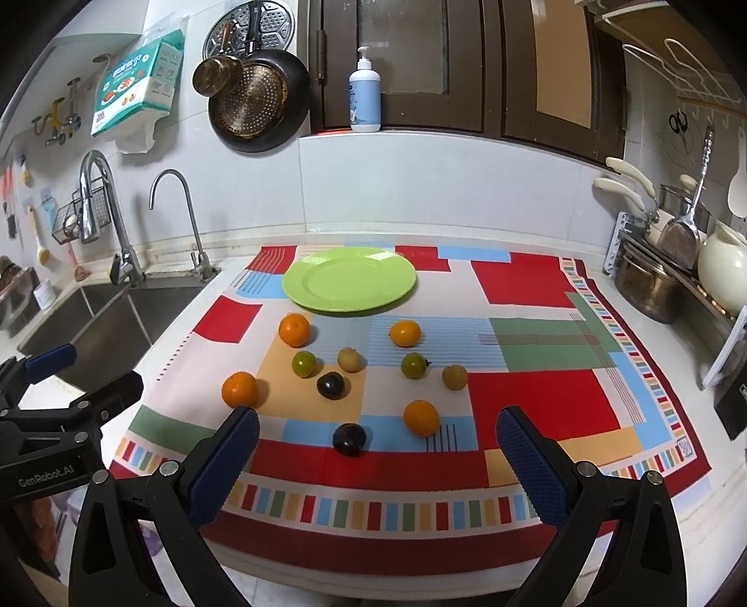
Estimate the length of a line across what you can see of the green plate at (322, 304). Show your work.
True span ≈ 21.9 cm
Opposite edges: (281, 280), (416, 280)
Apparent span = 416 - 281 = 135 px
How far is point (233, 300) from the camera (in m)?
0.428
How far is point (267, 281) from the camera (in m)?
0.491
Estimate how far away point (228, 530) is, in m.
0.164
